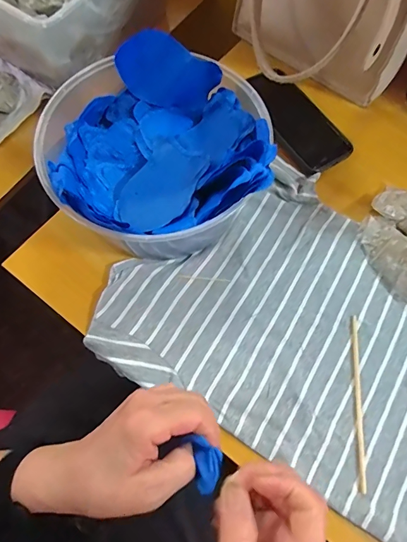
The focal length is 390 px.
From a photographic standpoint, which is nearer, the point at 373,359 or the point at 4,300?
the point at 373,359

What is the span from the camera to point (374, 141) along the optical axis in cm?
50.6

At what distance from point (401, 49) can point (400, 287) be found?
31.7cm

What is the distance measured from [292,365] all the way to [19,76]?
1.859 ft

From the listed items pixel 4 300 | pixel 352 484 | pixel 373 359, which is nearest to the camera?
pixel 352 484

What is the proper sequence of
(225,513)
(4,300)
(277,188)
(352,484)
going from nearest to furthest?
1. (225,513)
2. (352,484)
3. (277,188)
4. (4,300)

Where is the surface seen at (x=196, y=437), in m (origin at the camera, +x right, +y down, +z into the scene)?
(-0.005, 0.123, 0.286)

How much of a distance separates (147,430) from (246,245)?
0.243 meters

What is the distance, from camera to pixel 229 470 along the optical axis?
0.280m

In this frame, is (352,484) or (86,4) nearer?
(352,484)

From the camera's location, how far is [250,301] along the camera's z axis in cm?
42.2

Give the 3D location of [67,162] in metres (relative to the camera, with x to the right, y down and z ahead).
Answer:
(-0.138, -0.110, 0.395)

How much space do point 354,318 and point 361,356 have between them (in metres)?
0.041

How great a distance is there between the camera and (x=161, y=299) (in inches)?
16.51

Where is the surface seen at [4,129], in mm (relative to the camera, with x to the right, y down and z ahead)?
(-282, -201, 551)

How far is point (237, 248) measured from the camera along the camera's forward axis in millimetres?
444

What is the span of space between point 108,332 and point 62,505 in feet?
0.544

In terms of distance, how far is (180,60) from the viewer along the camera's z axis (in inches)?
16.21

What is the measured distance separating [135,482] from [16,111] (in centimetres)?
52.7

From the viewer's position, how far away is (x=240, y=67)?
1.865ft

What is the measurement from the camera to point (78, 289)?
46.3 cm

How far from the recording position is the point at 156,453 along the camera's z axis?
277 mm

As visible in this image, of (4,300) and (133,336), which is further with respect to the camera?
(4,300)
